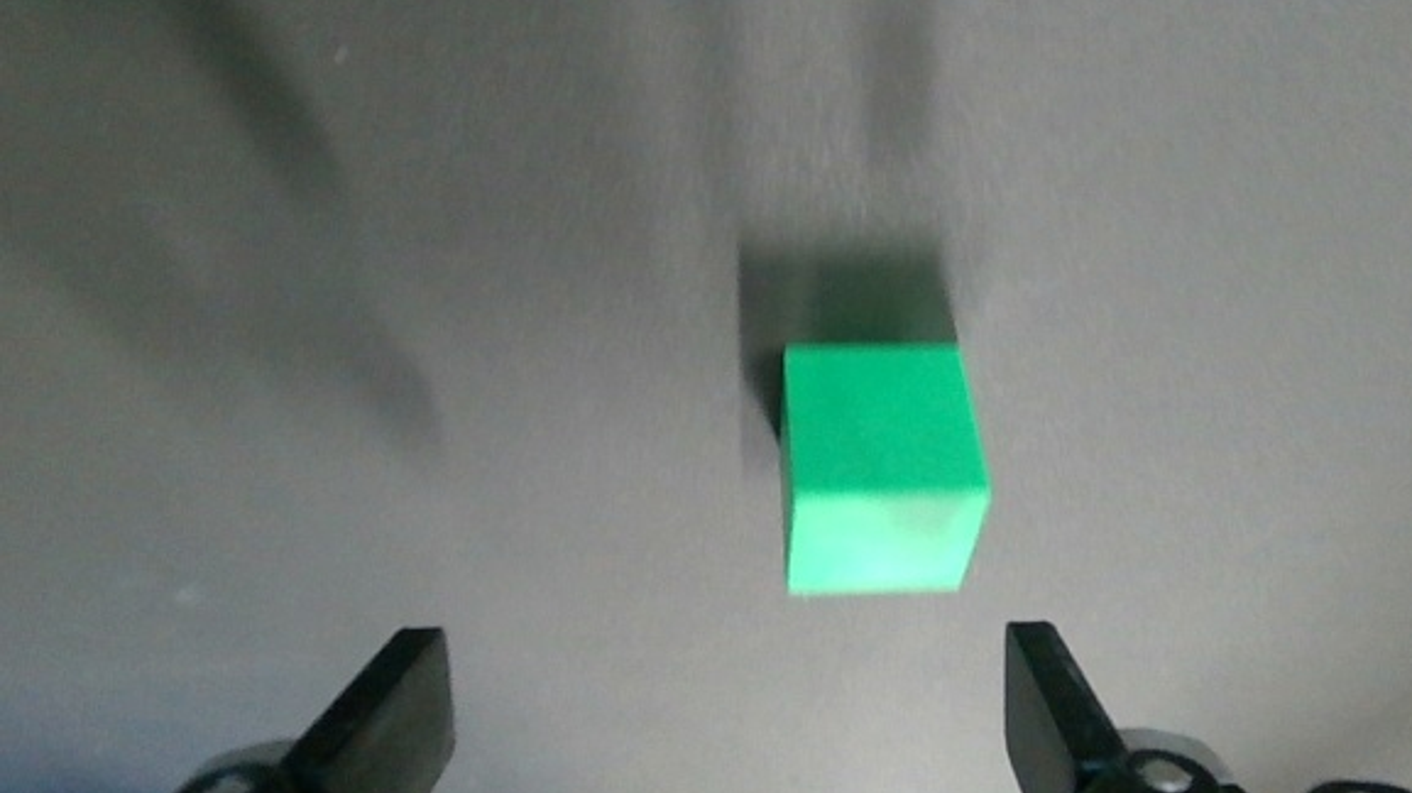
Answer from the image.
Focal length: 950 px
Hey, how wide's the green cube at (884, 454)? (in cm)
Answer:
4 cm
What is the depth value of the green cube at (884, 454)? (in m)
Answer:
0.17 m
